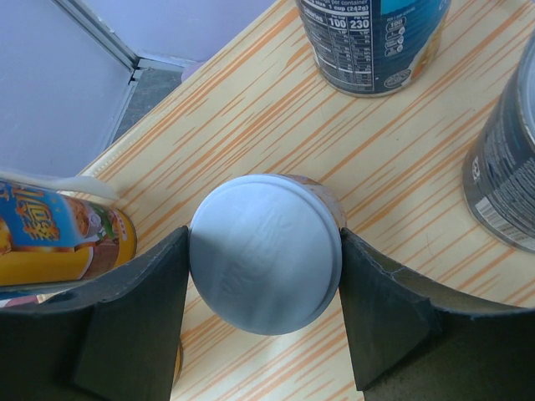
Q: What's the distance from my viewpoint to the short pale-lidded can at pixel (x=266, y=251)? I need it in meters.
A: 0.128 m.
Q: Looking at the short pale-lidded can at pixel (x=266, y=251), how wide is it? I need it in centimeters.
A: 6.3 cm.
